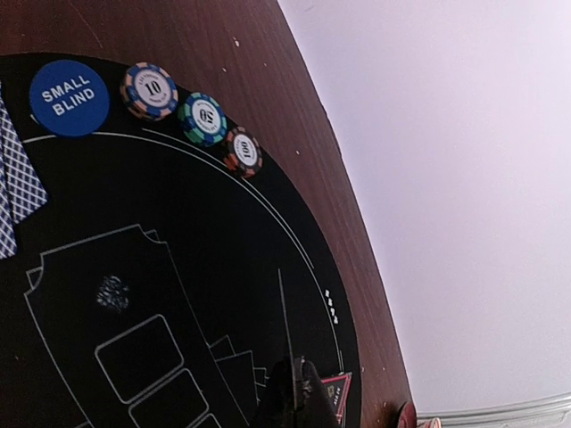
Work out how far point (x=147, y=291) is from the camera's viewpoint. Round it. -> approximately 15cm
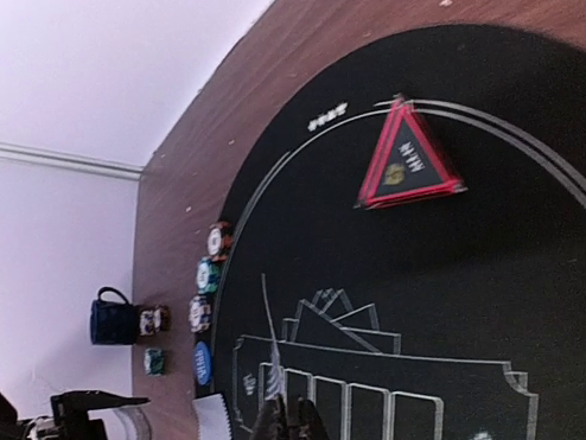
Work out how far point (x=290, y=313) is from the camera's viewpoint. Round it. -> approximately 29cm
